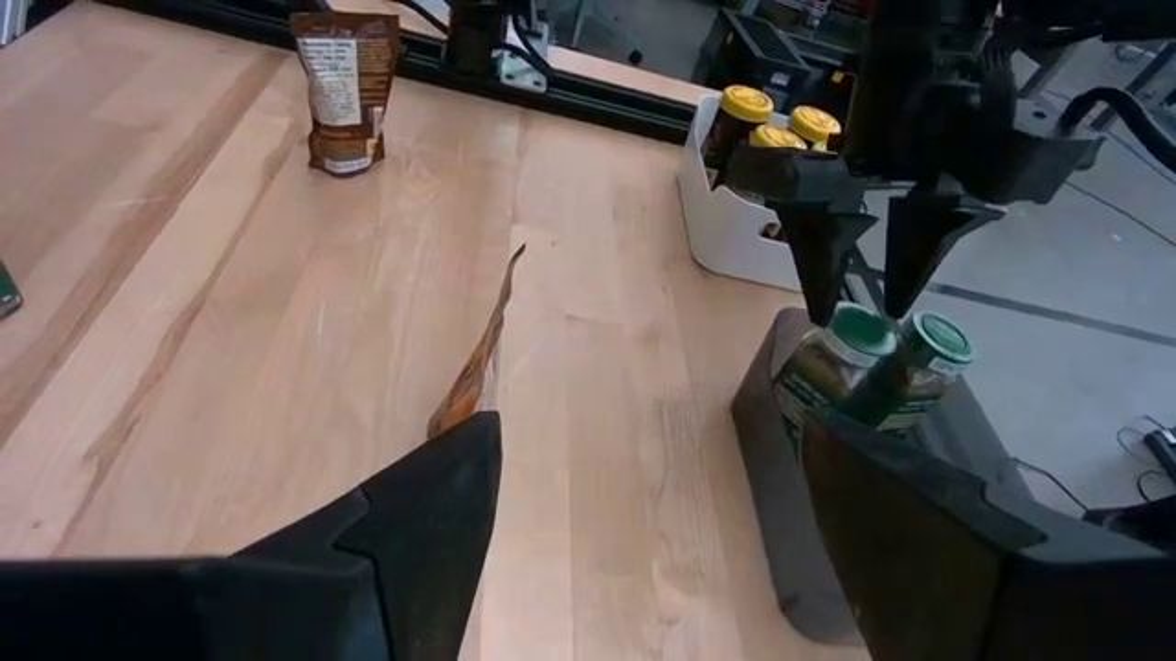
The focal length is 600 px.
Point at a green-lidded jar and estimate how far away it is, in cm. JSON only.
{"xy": [842, 347], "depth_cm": 34.1}
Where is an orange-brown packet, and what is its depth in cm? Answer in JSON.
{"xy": [350, 43], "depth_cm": 42.4}
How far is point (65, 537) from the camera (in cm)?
26.4
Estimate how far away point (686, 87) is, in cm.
77.3
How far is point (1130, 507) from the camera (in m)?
1.69
